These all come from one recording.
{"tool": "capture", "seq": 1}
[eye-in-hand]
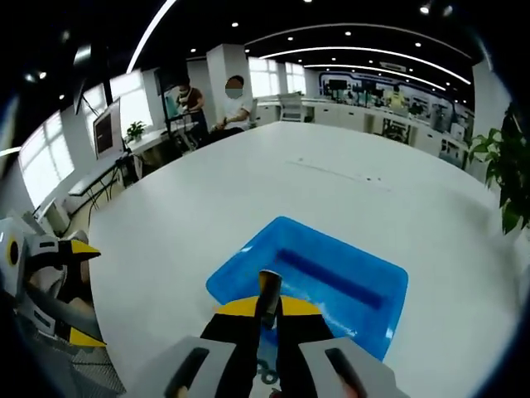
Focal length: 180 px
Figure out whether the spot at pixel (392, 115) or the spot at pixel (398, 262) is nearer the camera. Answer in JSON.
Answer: {"value": "spot at pixel (398, 262)"}
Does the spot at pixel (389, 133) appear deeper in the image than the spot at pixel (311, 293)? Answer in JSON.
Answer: {"value": true}
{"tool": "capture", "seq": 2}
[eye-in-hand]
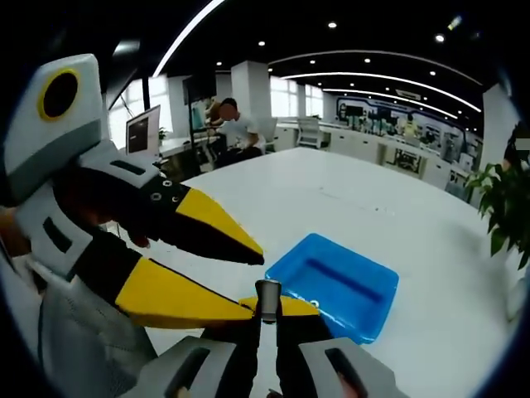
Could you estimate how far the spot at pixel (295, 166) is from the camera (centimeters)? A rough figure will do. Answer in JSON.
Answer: {"value_cm": 76}
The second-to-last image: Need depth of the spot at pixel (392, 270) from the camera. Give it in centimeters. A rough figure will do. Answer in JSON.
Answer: {"value_cm": 14}
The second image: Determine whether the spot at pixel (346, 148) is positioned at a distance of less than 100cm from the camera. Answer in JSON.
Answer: {"value": false}
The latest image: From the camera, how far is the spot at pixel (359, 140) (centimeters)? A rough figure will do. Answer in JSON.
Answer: {"value_cm": 212}
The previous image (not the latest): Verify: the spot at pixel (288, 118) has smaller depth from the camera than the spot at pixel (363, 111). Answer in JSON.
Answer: {"value": false}
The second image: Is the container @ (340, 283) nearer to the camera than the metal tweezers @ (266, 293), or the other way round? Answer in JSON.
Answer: {"value": "metal tweezers"}
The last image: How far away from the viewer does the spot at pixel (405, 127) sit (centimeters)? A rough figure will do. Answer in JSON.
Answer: {"value_cm": 306}
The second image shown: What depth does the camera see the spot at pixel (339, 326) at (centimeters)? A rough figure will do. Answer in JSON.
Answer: {"value_cm": 16}
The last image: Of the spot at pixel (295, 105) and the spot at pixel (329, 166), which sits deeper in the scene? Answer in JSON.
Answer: {"value": "spot at pixel (295, 105)"}
